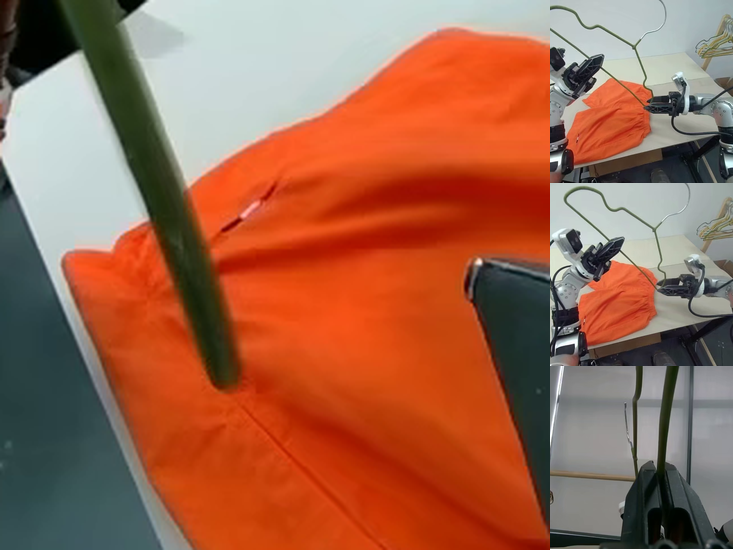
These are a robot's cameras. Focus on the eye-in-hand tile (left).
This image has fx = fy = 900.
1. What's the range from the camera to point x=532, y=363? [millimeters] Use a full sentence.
The range from the camera to point x=532, y=363 is 97 mm.
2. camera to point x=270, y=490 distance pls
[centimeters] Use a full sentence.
Point x=270, y=490 is at a depth of 31.4 cm.
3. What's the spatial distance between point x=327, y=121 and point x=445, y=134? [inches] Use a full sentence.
The actual distance between point x=327, y=121 and point x=445, y=134 is close to 3.1 in.
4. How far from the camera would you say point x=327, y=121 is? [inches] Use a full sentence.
Relative to the camera, point x=327, y=121 sits at a depth of 17.1 in.
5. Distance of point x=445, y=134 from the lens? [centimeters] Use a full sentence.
The camera sees point x=445, y=134 at a depth of 37.0 cm.
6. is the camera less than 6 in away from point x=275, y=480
nope
